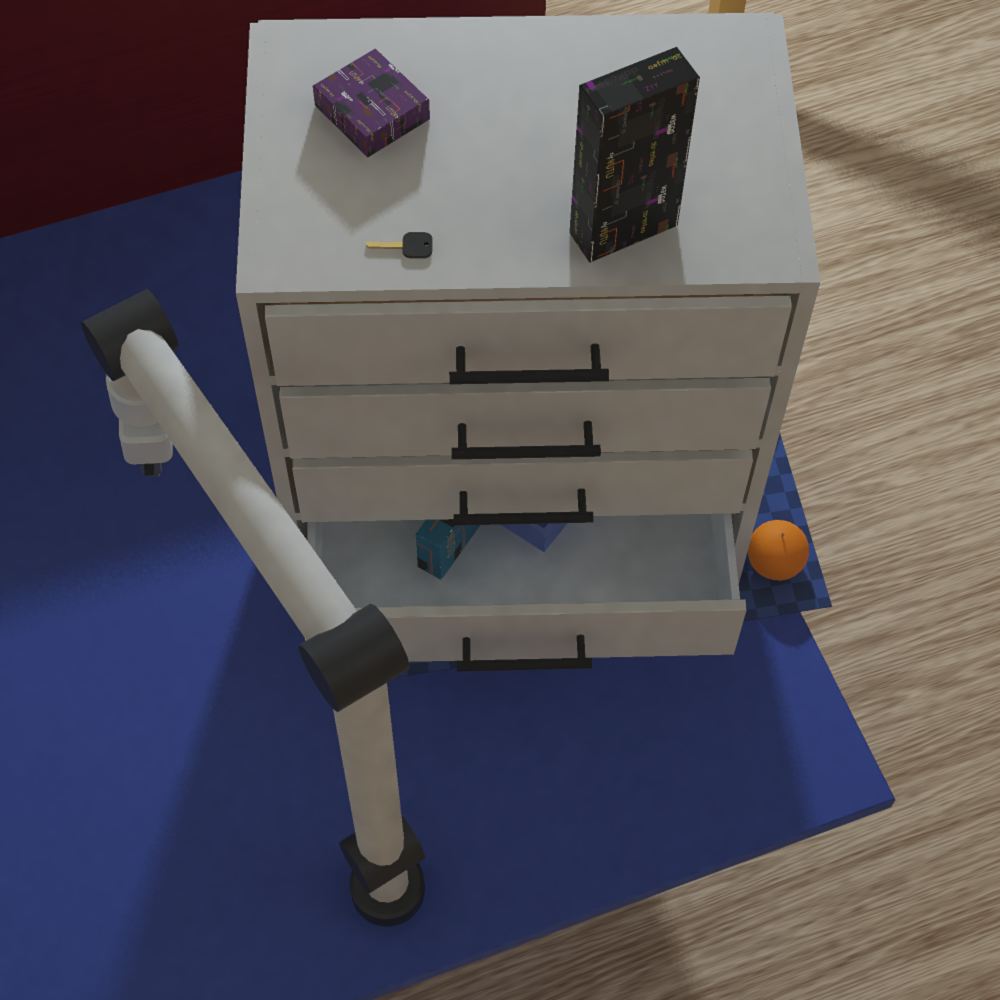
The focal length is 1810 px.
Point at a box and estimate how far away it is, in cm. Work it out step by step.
Position in the image: (371, 102)
Opposite edges: (339, 70), (404, 134)
Apparent size = sqrt((404 - 339)**2 + (134 - 70)**2) = 91 px
Physical size ~ 8.1 cm
Depth = focal length * physical size / apparent size = 1810 * 8.1 / 91 = 161.1 cm
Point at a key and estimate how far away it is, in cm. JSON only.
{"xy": [409, 245], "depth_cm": 151.9}
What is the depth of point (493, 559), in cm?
193.8
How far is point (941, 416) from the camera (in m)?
2.980
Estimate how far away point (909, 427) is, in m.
2.969
